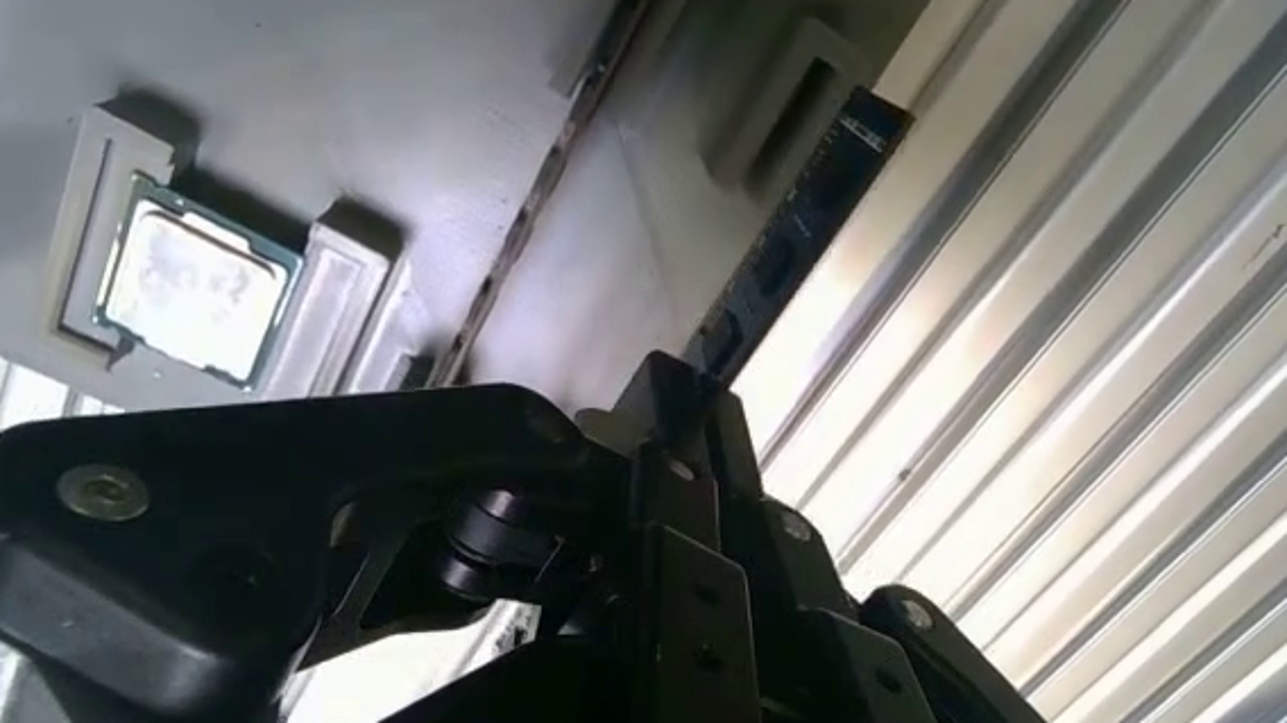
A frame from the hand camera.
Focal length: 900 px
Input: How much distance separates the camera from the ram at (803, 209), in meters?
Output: about 0.137 meters
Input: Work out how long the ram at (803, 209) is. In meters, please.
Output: about 0.050 meters
